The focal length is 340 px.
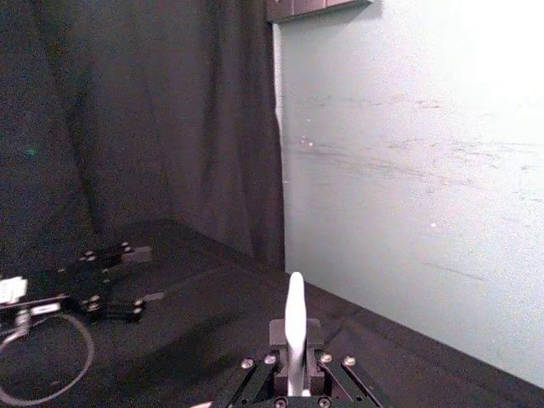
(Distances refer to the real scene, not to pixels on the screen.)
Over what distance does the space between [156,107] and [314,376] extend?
78.9cm

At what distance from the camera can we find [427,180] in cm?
68.6

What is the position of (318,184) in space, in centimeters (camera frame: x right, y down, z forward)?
(12.4, -5.4, 88.6)

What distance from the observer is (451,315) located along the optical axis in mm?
721

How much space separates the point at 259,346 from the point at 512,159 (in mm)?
530

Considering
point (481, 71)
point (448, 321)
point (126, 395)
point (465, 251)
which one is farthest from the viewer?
point (448, 321)

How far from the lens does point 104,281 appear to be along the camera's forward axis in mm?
363

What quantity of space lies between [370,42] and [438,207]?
37.4 cm

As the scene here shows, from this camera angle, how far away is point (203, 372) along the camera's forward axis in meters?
0.390

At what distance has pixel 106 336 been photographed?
0.456m

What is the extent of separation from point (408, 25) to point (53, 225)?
2.776 ft

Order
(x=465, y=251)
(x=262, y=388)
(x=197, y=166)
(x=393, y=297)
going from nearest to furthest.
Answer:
1. (x=262, y=388)
2. (x=465, y=251)
3. (x=393, y=297)
4. (x=197, y=166)

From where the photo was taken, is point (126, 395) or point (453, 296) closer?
point (126, 395)

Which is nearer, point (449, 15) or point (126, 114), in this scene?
point (449, 15)

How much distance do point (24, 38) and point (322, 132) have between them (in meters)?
0.639

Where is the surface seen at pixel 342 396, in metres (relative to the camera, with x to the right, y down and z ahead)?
(0.025, 0.068, 0.118)

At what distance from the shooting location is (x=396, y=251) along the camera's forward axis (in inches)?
30.47

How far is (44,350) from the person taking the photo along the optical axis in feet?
1.417

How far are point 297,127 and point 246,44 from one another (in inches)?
9.44

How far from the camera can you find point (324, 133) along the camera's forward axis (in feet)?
2.740

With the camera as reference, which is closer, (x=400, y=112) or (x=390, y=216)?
(x=400, y=112)

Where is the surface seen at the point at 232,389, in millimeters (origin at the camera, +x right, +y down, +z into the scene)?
(-13, 64, 115)

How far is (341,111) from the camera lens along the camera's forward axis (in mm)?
787
